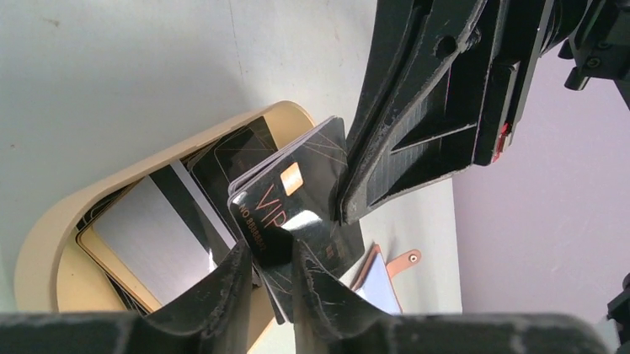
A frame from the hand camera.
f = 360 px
Input: If this photo were printed across a two-page spread, which page would the tan tray at pixel 77,281 be on, right or left?
Output: left
Input: Trimming one side off the image so that the part of the tan tray at pixel 77,281 is cut out, which side goes, the left or right?
Output: left
